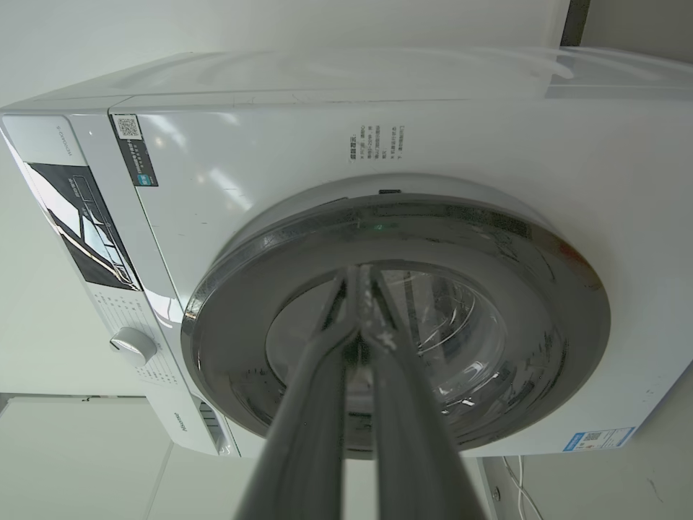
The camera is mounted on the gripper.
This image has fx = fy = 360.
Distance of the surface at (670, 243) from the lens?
38.8 centimetres.
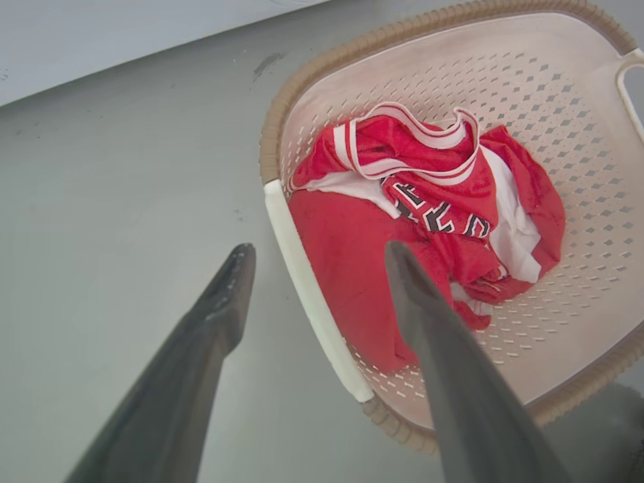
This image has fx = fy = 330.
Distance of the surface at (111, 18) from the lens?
24.5 centimetres.
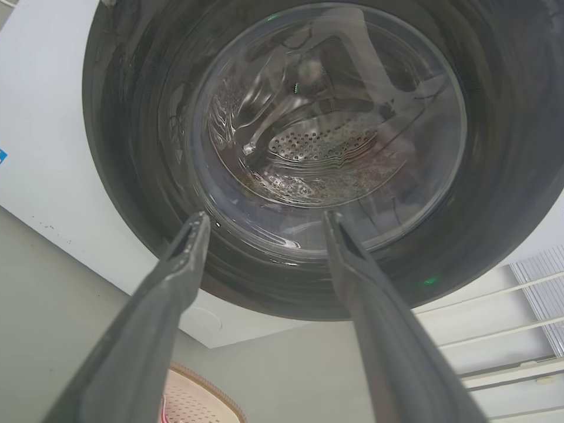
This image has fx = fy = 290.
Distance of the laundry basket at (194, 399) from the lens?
49.5 centimetres.
